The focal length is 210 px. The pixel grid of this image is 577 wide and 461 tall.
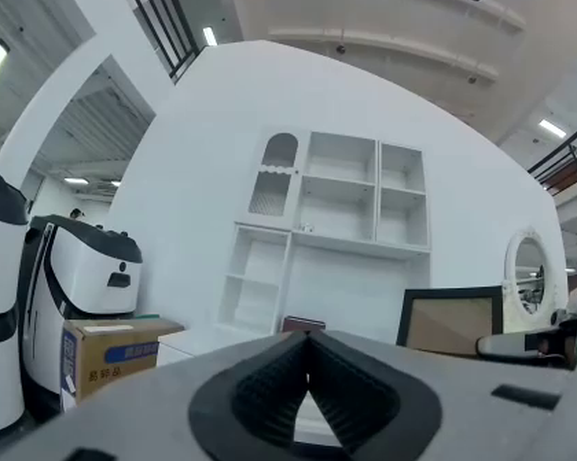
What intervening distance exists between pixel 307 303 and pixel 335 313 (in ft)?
0.56

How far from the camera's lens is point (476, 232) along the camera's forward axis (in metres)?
1.14

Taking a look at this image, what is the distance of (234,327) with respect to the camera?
969 mm

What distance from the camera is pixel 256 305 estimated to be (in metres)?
1.14

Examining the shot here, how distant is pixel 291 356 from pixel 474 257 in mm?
1604

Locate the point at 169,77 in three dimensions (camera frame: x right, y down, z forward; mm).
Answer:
(-1308, -1650, 1789)

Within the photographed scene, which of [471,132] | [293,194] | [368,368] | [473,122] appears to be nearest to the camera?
[368,368]

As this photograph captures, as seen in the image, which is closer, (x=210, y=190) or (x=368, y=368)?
(x=368, y=368)

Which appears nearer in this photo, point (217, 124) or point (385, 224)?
point (385, 224)

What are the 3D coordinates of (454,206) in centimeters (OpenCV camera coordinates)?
(115.8, -17.0, 120.1)

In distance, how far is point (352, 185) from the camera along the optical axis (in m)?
1.08

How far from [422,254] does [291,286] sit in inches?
28.53

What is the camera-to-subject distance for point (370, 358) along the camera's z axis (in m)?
0.07

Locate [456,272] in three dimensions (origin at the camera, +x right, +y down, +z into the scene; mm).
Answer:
(1068, 271, 1075)

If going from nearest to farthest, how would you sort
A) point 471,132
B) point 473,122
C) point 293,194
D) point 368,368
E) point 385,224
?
point 368,368
point 293,194
point 385,224
point 471,132
point 473,122

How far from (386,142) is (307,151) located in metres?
0.49

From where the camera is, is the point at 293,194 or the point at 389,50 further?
the point at 389,50

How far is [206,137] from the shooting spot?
5.166ft

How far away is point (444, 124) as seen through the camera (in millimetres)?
1416

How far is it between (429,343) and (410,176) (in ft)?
4.00

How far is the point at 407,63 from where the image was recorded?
2.89 meters

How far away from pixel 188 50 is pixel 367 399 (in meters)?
3.49

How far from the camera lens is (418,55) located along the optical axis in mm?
2837
